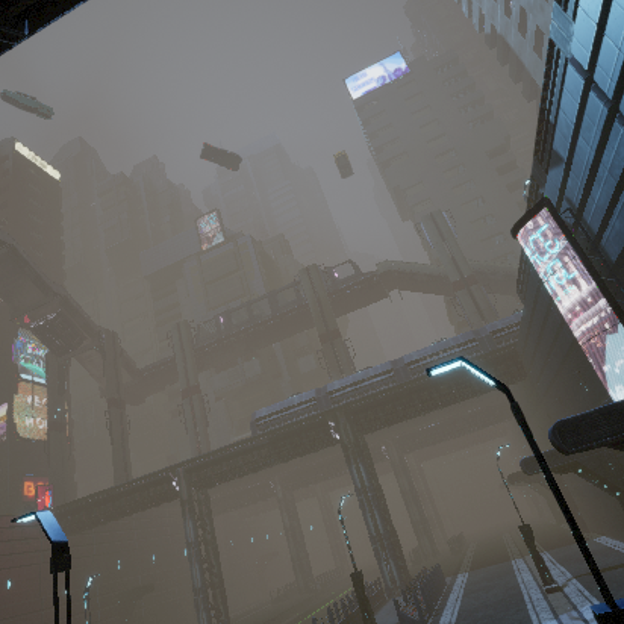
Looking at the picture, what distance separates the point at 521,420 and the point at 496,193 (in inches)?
2532

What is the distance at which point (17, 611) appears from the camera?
3478cm

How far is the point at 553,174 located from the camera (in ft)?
48.4

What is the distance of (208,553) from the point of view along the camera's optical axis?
126 feet

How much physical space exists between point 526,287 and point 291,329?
33951 millimetres

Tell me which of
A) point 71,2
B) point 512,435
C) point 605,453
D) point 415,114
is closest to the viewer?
point 71,2

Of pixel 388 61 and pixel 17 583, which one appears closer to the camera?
pixel 17 583

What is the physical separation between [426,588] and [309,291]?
32387 millimetres

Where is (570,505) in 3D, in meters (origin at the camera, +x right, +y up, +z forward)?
(18.40, -13.75, 36.48)

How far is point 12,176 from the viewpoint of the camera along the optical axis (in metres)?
67.0

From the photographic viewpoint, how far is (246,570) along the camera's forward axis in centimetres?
6755

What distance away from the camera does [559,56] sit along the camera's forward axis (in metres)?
12.4

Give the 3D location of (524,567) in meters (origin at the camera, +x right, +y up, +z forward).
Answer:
(11.91, -14.33, 28.70)

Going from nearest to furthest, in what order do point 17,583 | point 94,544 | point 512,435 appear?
point 17,583
point 94,544
point 512,435

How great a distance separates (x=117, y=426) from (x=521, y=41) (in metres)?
54.6

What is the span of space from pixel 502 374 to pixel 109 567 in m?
38.7

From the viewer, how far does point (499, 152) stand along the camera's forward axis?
220ft

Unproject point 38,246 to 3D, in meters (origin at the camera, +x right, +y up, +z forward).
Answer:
(-39.20, 9.54, 66.83)

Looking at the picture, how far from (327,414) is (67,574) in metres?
28.6

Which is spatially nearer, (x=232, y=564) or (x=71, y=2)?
(x=71, y=2)

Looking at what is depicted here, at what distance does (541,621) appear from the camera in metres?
16.6

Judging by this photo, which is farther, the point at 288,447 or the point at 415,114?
the point at 415,114

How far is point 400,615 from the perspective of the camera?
2041 cm
